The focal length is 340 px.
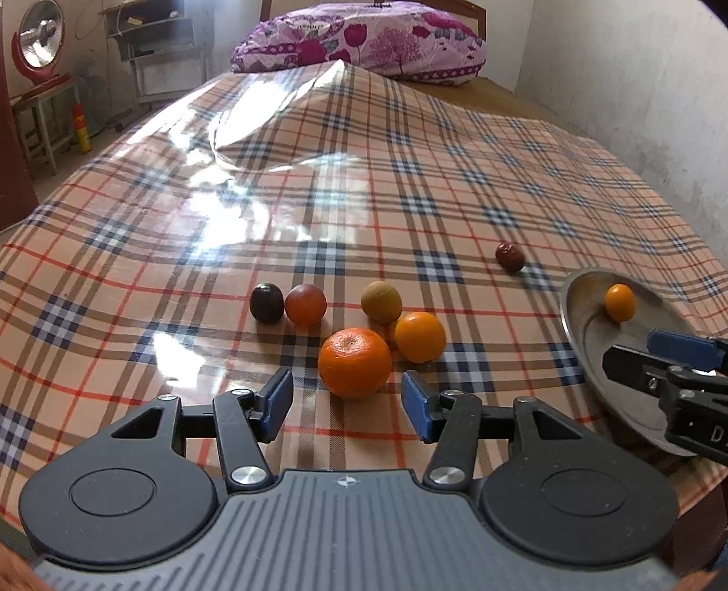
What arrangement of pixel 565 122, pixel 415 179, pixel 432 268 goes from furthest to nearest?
pixel 565 122
pixel 415 179
pixel 432 268

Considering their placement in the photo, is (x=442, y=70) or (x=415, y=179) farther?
(x=442, y=70)

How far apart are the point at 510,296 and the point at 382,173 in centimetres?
22.0

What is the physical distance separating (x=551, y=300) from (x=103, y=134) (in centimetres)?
212.0

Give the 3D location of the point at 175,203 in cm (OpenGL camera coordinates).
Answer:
(-17.9, 9.3, -30.3)

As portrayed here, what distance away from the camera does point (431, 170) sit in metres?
0.424

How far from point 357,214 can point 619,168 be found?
2.233 ft

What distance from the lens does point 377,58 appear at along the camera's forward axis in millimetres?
845

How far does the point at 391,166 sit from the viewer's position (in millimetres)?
414

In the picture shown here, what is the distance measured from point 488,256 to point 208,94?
525 mm

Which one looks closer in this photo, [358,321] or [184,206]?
[358,321]

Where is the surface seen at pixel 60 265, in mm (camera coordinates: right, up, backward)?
(-244, 25, -205)

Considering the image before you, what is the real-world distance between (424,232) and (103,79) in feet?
6.955

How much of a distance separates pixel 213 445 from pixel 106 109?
2.185 m

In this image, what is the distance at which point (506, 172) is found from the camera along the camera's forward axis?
0.460 meters

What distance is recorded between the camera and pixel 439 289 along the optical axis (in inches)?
10.35

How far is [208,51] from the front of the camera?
1.399m

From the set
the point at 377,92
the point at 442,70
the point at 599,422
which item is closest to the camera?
the point at 599,422

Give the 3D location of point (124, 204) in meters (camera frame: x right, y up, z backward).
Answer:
(-0.227, 0.091, -0.276)

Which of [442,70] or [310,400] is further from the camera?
[442,70]

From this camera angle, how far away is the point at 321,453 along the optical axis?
0.510 feet

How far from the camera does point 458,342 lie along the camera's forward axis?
22.8 centimetres

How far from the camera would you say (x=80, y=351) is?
0.177 metres
